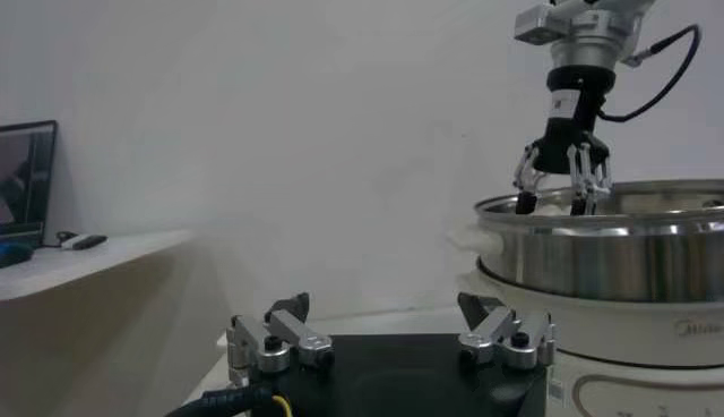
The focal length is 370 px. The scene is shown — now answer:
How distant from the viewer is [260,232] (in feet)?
2.399

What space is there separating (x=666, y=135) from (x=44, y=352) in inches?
51.54

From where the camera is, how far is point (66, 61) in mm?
702

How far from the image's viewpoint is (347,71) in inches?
27.04

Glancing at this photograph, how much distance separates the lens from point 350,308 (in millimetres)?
747

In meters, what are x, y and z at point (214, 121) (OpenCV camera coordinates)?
(-0.281, -0.176, 0.707)

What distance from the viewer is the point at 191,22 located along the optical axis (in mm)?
686

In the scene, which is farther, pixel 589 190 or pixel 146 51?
pixel 146 51

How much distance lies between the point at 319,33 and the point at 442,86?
0.807 feet

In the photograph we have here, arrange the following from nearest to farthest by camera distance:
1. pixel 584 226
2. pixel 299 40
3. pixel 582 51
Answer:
pixel 584 226 → pixel 582 51 → pixel 299 40

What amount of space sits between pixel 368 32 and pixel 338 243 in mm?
393

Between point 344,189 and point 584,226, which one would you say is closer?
point 584,226

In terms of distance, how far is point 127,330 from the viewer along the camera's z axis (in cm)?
76.9

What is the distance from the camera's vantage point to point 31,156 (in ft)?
2.278

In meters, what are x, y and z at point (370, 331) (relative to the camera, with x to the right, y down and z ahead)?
(0.015, 0.206, 0.661)

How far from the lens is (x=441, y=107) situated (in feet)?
2.259

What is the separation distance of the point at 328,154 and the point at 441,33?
300 millimetres
